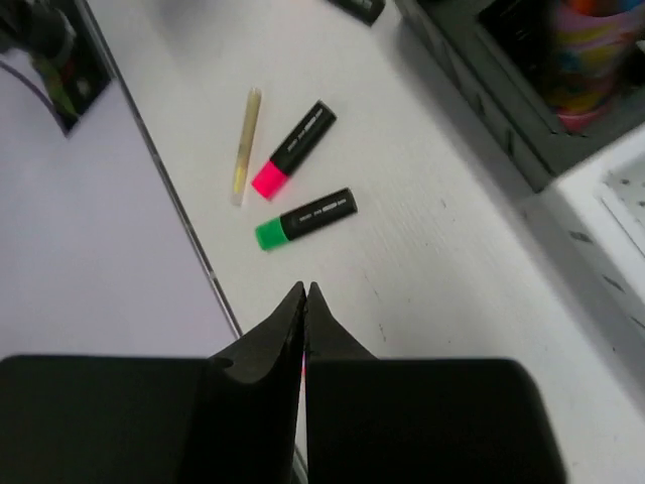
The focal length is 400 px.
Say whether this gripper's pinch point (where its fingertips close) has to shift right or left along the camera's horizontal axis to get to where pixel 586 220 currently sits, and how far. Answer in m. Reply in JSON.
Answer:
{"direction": "right", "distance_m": 0.128}

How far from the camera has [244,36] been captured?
1.332 feet

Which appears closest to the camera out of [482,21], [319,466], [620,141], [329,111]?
[319,466]

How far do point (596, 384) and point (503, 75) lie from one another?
0.239 m

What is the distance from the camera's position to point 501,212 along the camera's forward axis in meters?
0.312

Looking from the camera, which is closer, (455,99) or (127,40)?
(455,99)

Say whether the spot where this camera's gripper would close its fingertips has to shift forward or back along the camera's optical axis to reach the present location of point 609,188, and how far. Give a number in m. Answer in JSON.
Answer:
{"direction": "forward", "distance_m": 0.026}

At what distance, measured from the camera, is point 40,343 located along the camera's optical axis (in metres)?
0.592

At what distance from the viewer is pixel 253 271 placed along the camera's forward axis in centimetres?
41.7

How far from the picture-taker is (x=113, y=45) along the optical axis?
491mm

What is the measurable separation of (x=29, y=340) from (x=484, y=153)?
0.688 meters

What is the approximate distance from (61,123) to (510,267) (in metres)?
0.588

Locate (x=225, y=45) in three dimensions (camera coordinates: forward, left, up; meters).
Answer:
(0.417, 0.104, 0.215)

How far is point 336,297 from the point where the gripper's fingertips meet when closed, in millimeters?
231

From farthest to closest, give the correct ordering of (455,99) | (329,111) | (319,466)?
1. (329,111)
2. (455,99)
3. (319,466)

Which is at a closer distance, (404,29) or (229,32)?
(404,29)

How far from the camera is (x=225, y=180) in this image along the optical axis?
427 mm

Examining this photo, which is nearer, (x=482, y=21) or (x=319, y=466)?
(x=319, y=466)

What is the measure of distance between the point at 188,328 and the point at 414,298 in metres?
0.267

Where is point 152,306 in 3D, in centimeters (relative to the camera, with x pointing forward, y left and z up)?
(48.2, 20.9, -7.1)

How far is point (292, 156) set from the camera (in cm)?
37.3

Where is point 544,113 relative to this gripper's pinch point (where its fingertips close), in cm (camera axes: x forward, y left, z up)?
(3.5, -11.1, 8.0)

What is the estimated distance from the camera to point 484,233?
0.318 meters

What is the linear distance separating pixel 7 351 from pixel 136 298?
326 millimetres

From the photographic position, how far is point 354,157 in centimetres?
36.2

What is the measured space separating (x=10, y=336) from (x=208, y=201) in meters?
0.463

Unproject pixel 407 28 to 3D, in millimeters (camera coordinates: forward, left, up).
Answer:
(335, -72, 187)
